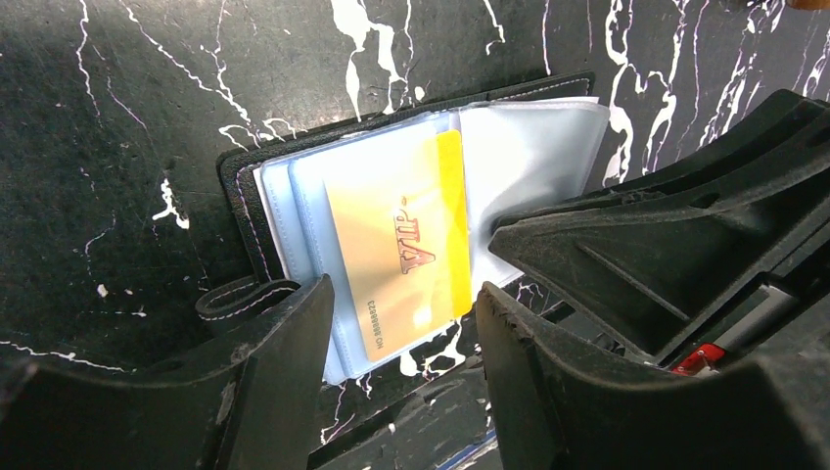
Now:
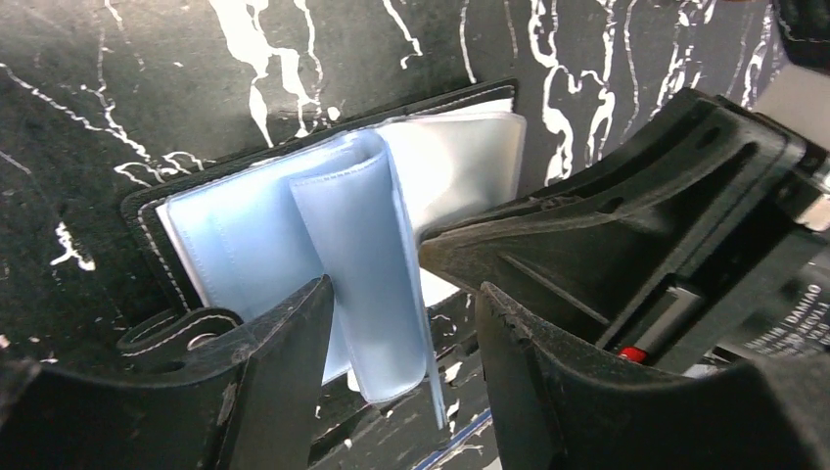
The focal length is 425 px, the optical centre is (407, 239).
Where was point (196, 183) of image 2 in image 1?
[290, 150]
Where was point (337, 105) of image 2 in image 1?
[423, 85]
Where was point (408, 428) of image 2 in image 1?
[448, 418]
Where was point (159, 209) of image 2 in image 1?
[254, 173]
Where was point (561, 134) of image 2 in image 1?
[623, 134]
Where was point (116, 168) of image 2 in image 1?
[220, 130]
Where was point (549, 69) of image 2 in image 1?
[619, 66]
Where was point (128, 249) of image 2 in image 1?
[221, 210]
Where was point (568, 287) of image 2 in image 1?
[640, 281]
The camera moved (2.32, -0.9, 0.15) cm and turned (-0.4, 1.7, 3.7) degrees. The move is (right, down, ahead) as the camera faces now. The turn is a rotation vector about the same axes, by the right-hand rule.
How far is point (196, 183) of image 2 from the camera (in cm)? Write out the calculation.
Same point in image 1: (290, 150)
Lens distortion: small
Corrected for the turn = (290, 150) rotated by (0.4, -1.7, -3.7) degrees = (270, 154)
Disparity in x = 270 - 196 = 74 px
Pixels from centre = 270 - 407 = -137 px
Depth = (focal length × move right - pixels from centre × move ahead) / disparity = (425 × 2.32 - (-137) × 0.15) / 74 = (986 - (-20.55)) / 74 = 1006.55 / 74 = 13.6 cm
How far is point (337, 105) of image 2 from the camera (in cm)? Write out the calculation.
Same point in image 1: (423, 85)
Lens distortion: small
Corrected for the turn = (423, 85) rotated by (0.4, -1.7, -3.7) degrees = (400, 81)
Disparity in x = 400 - 337 = 63 px
Pixels from centre = 400 - 407 = -7 px
Depth = (focal length × move right - pixels from centre × move ahead) / disparity = (425 × 2.32 - (-7) × 0.15) / 63 = (986 - (-1.05)) / 63 = 987.05 / 63 = 15.7 cm
